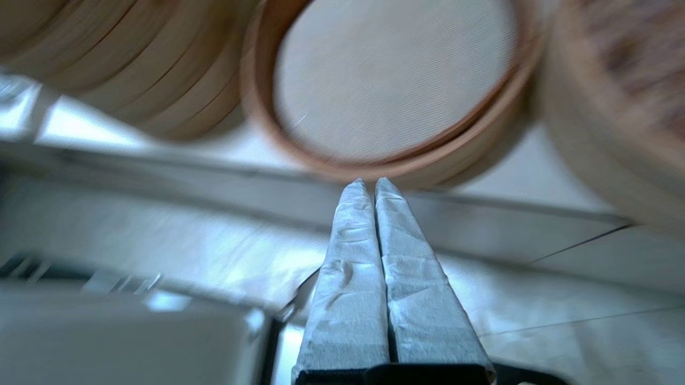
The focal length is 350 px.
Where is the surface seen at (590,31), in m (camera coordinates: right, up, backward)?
(0.160, 0.106, -0.219)

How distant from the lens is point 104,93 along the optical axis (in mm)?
334

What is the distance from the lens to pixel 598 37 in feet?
0.712

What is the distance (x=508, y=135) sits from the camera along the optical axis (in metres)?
0.319

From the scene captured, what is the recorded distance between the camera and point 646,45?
20.8cm

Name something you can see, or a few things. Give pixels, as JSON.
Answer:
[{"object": "worktop", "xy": [225, 144]}, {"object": "low steamer", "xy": [395, 79]}]

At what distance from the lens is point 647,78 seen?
0.205m

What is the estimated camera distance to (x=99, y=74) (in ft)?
1.016

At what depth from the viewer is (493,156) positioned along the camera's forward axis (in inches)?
12.69

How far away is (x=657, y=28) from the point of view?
0.685ft
